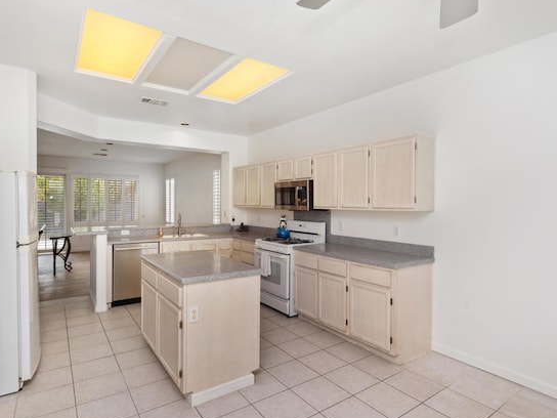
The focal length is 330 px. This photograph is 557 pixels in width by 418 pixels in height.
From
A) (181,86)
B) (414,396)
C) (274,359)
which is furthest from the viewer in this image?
(181,86)

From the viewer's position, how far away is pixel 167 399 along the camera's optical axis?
7.86 ft

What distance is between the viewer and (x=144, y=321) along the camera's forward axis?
314 centimetres

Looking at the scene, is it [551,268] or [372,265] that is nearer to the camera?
[551,268]

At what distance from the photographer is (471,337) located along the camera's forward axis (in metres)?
2.89

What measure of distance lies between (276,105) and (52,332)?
3.62m

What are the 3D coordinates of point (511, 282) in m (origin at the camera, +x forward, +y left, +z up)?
(2.66, -1.87, -0.59)

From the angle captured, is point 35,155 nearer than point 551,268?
No

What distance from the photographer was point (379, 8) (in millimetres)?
2074

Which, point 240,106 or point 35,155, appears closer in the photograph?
point 35,155

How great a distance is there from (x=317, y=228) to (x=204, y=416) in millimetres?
2639

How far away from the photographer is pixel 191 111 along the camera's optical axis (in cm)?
440

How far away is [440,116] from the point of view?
10.2 ft

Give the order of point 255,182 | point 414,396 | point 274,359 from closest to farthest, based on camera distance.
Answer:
point 414,396 → point 274,359 → point 255,182

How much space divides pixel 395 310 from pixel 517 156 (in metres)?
1.58

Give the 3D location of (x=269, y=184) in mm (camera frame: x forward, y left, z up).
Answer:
(4972, 131, 361)

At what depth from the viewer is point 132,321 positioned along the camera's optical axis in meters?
3.97

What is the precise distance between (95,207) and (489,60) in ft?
31.5

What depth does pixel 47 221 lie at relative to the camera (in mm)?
8648

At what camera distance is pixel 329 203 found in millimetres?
3861

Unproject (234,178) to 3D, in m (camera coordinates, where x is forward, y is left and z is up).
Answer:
(5.84, 0.77, 0.53)

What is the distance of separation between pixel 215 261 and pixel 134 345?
51.5 inches

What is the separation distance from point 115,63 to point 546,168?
3.72 m
